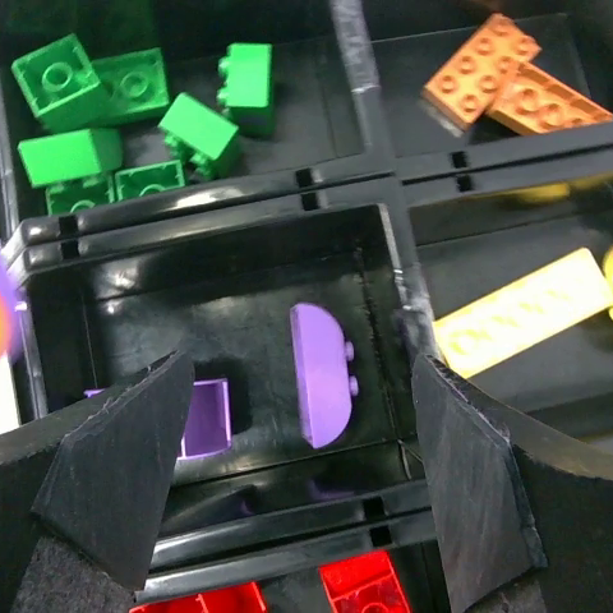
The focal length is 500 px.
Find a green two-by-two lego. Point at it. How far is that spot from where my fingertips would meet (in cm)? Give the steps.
Where the fingertips would meet: pixel (300, 366), depth ≈ 14.9 cm
Green two-by-two lego: pixel (247, 96), depth ≈ 23.6 cm
Ahead = object depth - fingertip depth = 23.6 - 14.9 = 8.7 cm
Right of the fingertips ≈ -2.8 cm
Down from the fingertips ≈ -11.7 cm
Straight-line distance = sqrt(ahead^2 + right^2 + down^2) = sqrt(8.7^2 + (-2.8)^2 + (-11.7)^2) = 14.8 cm
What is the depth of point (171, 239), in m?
0.182
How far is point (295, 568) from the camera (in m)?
0.168
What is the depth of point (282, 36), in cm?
27.0
